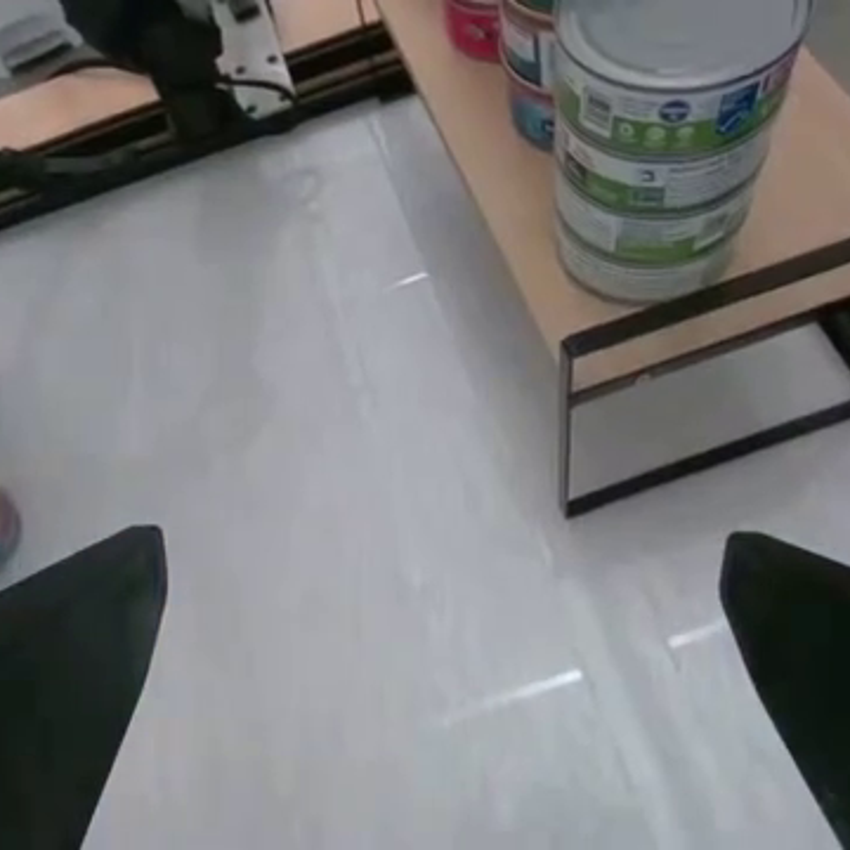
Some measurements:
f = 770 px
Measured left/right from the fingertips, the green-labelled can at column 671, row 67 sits 8.7 centimetres right.
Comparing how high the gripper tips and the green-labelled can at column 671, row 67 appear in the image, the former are lower.
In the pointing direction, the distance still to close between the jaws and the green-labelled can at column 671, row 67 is 18.5 centimetres.
